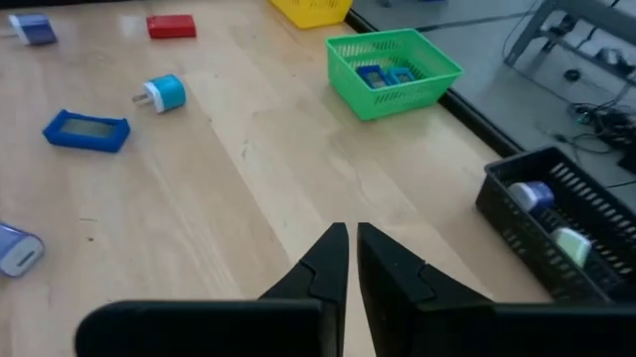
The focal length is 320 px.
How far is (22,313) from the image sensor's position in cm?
21.7

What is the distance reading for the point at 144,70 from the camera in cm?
39.6

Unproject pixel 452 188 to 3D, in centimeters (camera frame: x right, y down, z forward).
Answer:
(14.6, 0.9, 35.3)

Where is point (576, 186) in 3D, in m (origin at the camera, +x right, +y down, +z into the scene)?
(0.267, 0.006, 0.331)

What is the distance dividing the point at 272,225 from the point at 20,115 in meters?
0.281

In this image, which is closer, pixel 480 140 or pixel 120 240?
pixel 120 240

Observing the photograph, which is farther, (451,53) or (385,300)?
(451,53)

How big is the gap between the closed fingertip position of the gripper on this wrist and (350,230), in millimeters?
194

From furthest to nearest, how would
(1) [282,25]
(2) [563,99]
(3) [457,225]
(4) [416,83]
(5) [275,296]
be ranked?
(2) [563,99]
(1) [282,25]
(4) [416,83]
(3) [457,225]
(5) [275,296]

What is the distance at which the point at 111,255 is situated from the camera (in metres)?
0.251

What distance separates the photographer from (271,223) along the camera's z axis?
0.291 meters

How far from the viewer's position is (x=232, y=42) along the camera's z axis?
1.530 feet

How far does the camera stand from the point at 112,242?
10.12 inches

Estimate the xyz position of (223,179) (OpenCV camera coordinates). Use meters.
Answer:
(-0.093, -0.001, 0.313)

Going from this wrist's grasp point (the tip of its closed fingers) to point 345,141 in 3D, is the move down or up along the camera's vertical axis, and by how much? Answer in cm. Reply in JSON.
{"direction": "up", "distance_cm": 6.4}

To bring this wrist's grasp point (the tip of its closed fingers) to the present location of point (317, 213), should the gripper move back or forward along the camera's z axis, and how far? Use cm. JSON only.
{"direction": "forward", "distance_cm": 19.7}

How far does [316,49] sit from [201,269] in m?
0.371

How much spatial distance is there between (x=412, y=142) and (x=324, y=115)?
0.369 feet

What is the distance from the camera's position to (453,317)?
44 mm

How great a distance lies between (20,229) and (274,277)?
0.667 feet

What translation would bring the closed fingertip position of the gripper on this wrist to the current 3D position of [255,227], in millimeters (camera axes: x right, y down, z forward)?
(-67, 23, 177)

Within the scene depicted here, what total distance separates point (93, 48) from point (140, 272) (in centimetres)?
32.6

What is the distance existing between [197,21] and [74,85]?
0.208m

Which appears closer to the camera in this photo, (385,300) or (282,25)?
(385,300)

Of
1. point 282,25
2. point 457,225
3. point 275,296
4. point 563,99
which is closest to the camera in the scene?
point 275,296

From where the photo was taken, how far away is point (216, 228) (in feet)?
0.918

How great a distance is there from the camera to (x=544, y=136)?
6.077 ft
